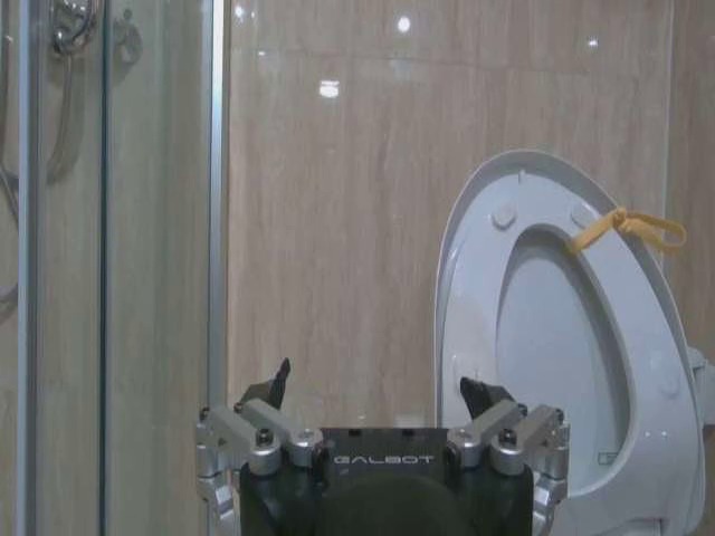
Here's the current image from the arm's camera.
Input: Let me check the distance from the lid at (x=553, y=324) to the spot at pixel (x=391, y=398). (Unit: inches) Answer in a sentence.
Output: Measured point to point, the lid at (x=553, y=324) and the spot at pixel (x=391, y=398) are 15.6 inches apart.
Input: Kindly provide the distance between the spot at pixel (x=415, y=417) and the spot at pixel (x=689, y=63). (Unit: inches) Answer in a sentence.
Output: Going straight from the spot at pixel (x=415, y=417) to the spot at pixel (x=689, y=63) covers 36.1 inches.
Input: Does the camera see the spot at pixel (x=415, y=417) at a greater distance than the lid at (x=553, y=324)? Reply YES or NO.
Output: YES
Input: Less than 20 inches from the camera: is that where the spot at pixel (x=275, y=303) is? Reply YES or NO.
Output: NO
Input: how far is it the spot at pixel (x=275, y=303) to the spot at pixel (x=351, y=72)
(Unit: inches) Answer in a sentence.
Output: The estimated distance from the spot at pixel (x=351, y=72) to the spot at pixel (x=275, y=303) is 17.8 inches.
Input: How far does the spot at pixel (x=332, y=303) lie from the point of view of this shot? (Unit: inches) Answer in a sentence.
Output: The distance between the lens and the spot at pixel (x=332, y=303) is 33.8 inches.
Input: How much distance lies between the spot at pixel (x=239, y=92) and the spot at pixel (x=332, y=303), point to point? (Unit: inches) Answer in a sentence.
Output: distance from the spot at pixel (x=239, y=92) to the spot at pixel (x=332, y=303) is roughly 17.0 inches
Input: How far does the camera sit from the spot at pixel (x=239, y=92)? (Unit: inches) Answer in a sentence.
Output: In camera coordinates, the spot at pixel (x=239, y=92) has a depth of 33.5 inches.
